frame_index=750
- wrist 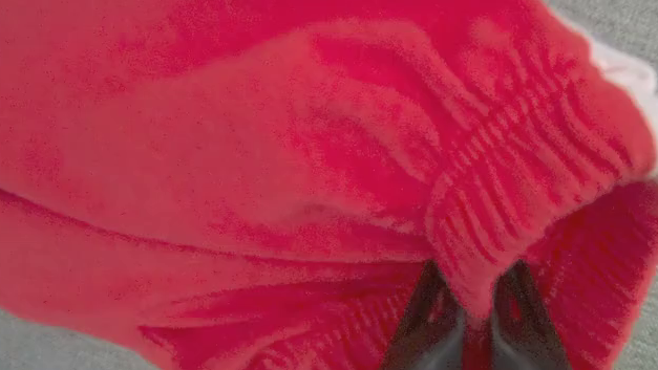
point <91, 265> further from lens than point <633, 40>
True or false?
true

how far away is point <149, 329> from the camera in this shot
~0.137 m

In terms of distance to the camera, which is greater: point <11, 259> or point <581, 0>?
point <11, 259>

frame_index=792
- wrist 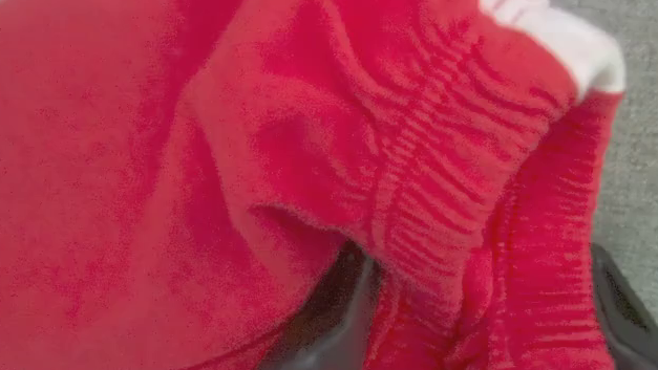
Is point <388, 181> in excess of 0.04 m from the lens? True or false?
true

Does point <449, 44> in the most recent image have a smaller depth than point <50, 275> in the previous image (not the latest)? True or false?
true

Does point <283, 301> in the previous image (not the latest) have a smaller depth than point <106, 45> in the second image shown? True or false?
false

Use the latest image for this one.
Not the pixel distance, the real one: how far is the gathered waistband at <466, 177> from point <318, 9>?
~0.033 m

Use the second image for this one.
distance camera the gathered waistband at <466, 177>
~0.072 m

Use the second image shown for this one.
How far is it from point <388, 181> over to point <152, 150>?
~0.040 m

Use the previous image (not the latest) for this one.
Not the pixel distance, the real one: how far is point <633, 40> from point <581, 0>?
~0.015 m

